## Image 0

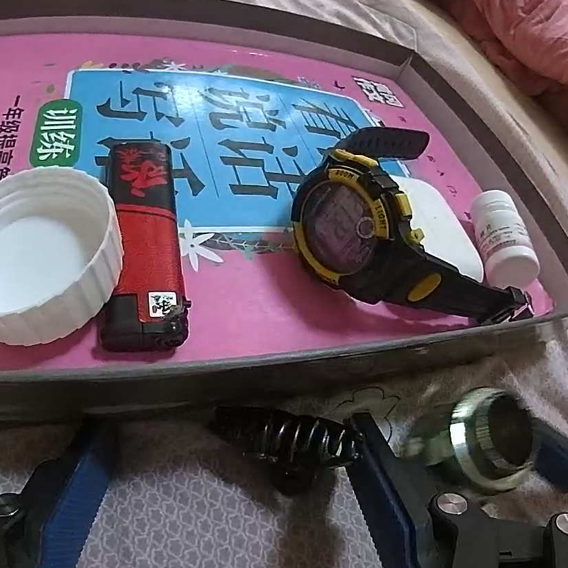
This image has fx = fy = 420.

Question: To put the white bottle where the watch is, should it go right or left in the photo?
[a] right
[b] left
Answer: b

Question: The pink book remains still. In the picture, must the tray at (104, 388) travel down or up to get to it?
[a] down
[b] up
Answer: b

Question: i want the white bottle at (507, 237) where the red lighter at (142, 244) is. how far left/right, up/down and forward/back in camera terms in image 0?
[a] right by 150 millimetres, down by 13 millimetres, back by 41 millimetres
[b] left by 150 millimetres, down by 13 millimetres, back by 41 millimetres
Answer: b

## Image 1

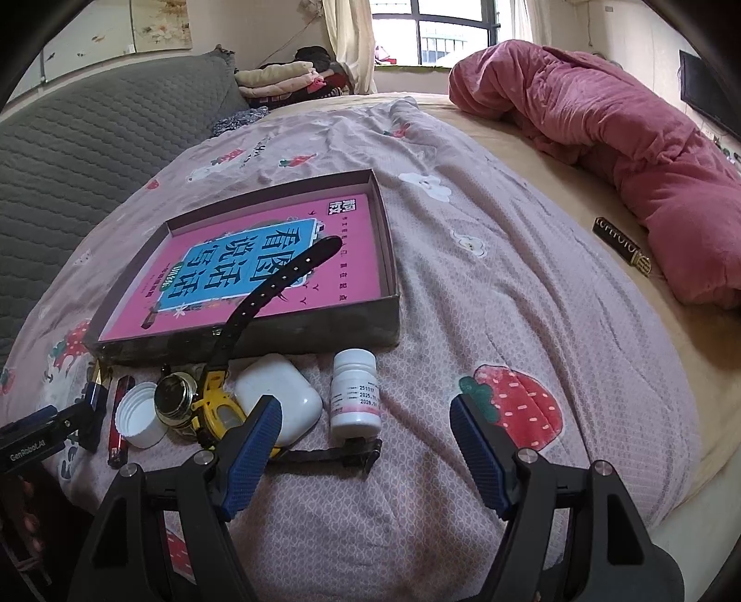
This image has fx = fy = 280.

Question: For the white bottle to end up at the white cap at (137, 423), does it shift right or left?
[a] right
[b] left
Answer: b

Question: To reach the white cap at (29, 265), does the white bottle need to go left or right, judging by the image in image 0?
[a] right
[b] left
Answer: b

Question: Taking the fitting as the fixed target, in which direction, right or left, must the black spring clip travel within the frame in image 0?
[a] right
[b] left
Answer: a

